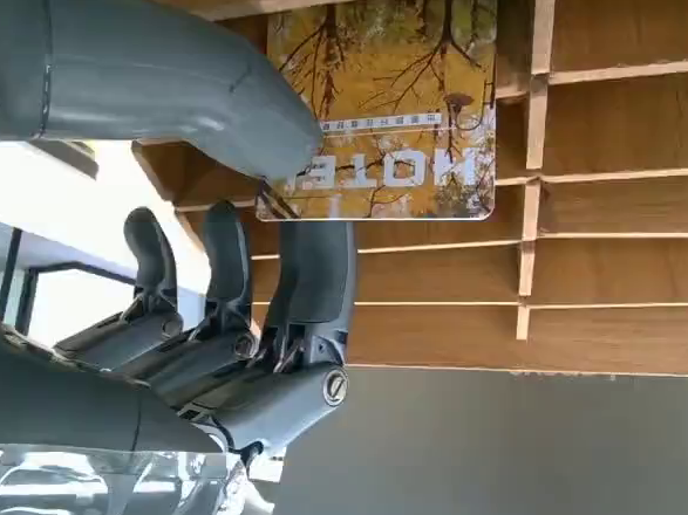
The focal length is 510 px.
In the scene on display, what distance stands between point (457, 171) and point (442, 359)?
0.403 ft

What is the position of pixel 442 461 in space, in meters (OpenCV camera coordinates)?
(0.060, 0.127, 0.318)

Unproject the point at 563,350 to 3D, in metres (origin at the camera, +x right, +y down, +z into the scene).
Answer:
(0.082, 0.035, 0.197)

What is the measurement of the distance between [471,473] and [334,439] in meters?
0.09

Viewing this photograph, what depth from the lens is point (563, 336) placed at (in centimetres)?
19.9

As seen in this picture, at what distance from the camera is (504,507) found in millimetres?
297

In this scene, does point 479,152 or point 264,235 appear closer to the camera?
point 479,152

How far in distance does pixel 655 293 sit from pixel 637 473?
6.70 inches

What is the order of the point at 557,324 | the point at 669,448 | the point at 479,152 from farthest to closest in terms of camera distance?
the point at 669,448, the point at 557,324, the point at 479,152

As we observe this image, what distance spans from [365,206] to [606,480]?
26.5 centimetres

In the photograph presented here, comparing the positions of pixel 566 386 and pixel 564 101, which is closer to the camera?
pixel 564 101

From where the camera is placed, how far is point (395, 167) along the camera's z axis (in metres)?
0.11

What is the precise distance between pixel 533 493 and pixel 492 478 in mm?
23

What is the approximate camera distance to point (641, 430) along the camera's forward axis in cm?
29.6

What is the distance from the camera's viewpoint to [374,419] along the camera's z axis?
34.2cm

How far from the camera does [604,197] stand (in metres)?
0.14

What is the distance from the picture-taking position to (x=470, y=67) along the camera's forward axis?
10.6 centimetres

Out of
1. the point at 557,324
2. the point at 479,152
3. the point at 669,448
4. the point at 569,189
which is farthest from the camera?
the point at 669,448

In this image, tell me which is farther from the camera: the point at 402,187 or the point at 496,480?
the point at 496,480

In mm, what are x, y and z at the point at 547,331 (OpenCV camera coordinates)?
(78, 29, 201)

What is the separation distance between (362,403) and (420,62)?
0.914ft

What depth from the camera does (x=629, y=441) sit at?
295 mm

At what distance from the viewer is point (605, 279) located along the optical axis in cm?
17.5
